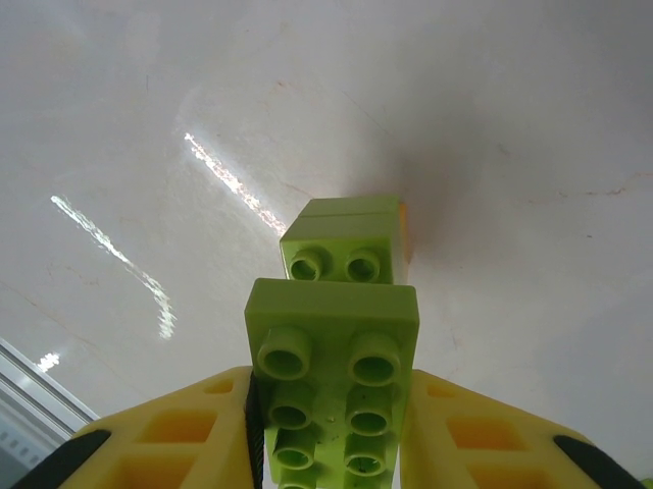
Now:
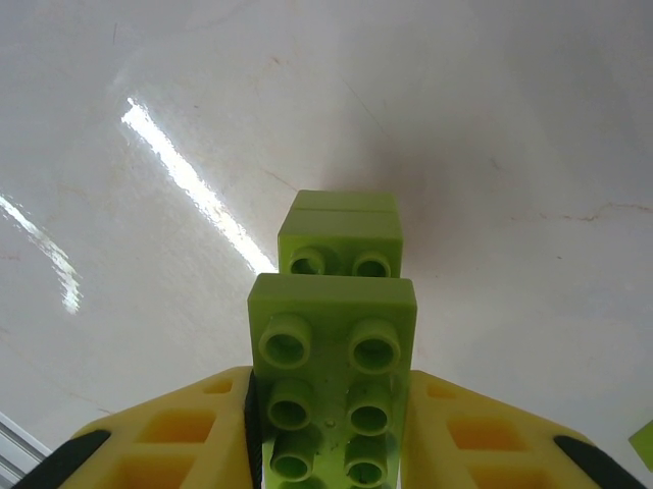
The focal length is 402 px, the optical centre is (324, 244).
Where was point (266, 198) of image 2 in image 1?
[289, 208]
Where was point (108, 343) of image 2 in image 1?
[173, 352]
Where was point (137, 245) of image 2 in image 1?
[186, 262]
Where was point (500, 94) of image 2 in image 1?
[496, 80]
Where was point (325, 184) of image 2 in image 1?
[340, 190]
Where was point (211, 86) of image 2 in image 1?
[229, 115]
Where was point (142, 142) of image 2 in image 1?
[179, 172]
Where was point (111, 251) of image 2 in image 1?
[166, 269]
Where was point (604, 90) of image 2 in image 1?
[607, 58]
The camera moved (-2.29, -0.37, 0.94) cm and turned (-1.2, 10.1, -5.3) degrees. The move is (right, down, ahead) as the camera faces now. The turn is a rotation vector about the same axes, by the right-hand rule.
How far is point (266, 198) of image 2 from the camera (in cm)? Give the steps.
Same point in image 1: (289, 208)
Lens distortion: small
Without the rotation = (289, 208) rotated by (1.2, -10.1, 5.3) degrees = (220, 192)
Parallax in x = 220 - 266 = -46 px
Pixels from centre = 220 - 324 = -104 px
Depth = (focal length * move right - pixels from centre * move ahead) / parallax = (402 * (-2.29) - (-104) * 0.94) / (-46) = (-920.58 - (-97.76)) / (-46) = -822.82 / (-46) = 17.9 cm
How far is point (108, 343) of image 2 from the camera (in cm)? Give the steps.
Same point in image 1: (173, 352)
Lens distortion: small
Without the rotation = (173, 352) rotated by (1.2, -10.1, 5.3) degrees = (76, 333)
Parallax in x = 76 - 108 = -32 px
Pixels from centre = 76 - 324 = -248 px
Depth = (focal length * move right - pixels from centre * move ahead) / parallax = (402 * (-2.29) - (-248) * 0.94) / (-32) = (-920.58 - (-233.12)) / (-32) = -687.46 / (-32) = 21.5 cm
